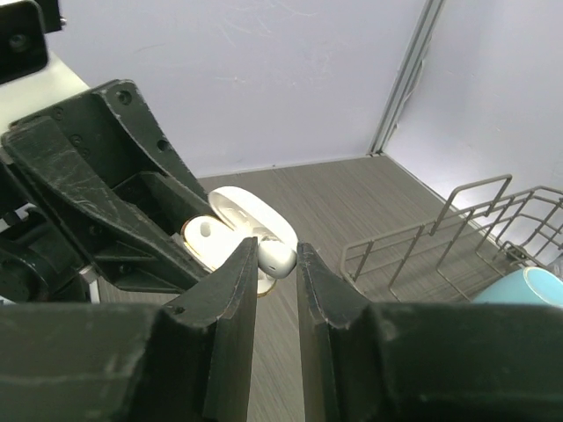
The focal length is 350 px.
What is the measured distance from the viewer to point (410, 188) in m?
0.791

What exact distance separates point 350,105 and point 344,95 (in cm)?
3.7

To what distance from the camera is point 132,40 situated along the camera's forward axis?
538mm

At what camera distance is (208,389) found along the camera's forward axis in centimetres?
6.3

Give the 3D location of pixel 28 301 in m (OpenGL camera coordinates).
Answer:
(-0.234, -0.083, -0.313)

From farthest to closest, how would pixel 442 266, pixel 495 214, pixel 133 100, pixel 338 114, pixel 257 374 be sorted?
pixel 338 114
pixel 495 214
pixel 442 266
pixel 257 374
pixel 133 100

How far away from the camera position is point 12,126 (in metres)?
0.163

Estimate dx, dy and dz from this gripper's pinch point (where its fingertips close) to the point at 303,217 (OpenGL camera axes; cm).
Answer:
(4.2, 0.5, -49.1)

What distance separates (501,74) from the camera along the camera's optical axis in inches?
25.69

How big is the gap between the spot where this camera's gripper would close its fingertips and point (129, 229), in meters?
0.072

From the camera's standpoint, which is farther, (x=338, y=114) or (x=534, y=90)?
(x=338, y=114)

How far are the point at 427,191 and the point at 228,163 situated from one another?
46.4 cm

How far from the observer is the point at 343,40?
0.703m

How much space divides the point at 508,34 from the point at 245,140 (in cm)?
54.1

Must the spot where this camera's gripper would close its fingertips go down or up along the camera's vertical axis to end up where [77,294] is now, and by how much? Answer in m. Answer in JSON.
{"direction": "down", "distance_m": 0.076}

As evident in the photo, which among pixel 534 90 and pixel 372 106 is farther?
pixel 372 106

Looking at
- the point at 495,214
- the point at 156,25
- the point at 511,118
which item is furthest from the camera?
the point at 495,214

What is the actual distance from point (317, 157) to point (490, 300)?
549mm

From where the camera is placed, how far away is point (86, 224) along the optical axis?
18.2 centimetres

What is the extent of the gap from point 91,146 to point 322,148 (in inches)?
28.71

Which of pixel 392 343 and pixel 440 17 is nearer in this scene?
pixel 392 343

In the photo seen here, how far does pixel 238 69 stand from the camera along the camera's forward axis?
0.646 meters

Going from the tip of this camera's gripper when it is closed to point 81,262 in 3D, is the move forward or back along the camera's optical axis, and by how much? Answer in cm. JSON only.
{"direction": "forward", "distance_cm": 5.2}

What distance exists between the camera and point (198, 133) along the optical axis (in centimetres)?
69.5

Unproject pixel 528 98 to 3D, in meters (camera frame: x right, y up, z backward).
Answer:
(0.446, 0.205, -0.620)

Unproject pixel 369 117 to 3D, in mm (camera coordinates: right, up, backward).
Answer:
(220, 238, -878)

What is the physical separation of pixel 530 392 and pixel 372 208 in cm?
69.1
